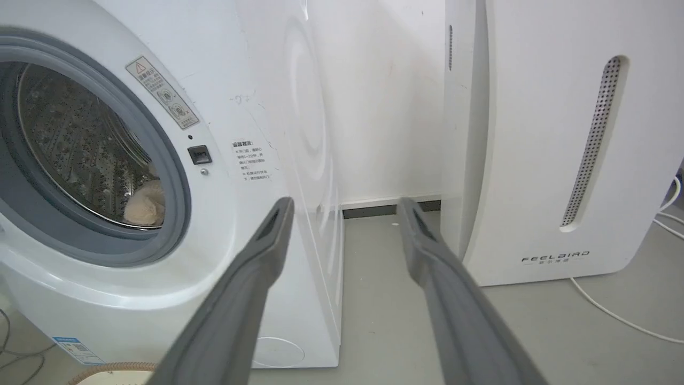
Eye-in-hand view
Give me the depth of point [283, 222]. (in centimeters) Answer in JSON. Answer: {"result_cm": 9.5}
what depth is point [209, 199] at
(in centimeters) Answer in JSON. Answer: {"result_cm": 34.4}
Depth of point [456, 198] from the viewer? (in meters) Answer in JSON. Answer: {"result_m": 0.587}
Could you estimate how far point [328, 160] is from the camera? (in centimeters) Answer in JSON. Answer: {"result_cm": 71.6}
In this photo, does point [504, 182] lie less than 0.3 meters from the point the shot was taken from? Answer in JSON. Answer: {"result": false}
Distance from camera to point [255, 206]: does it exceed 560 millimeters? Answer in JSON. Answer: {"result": false}
